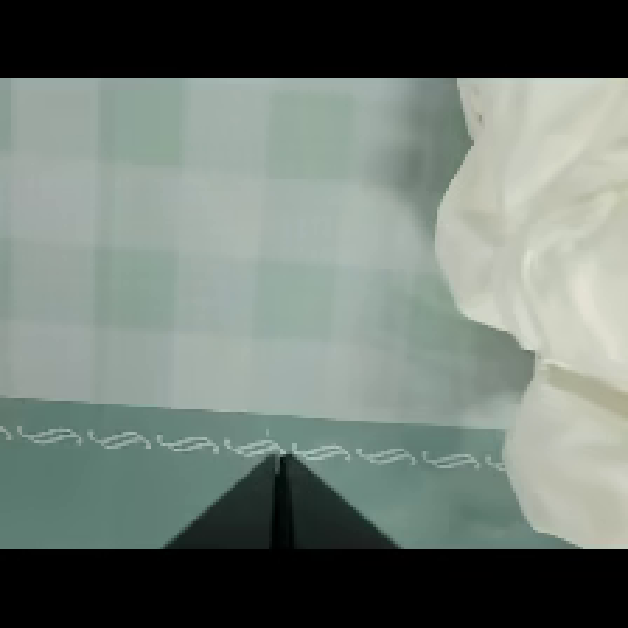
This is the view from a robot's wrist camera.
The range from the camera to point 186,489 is 14.1 inches.
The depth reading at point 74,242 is 12.9 inches.
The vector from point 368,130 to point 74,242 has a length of 6.3 inches.
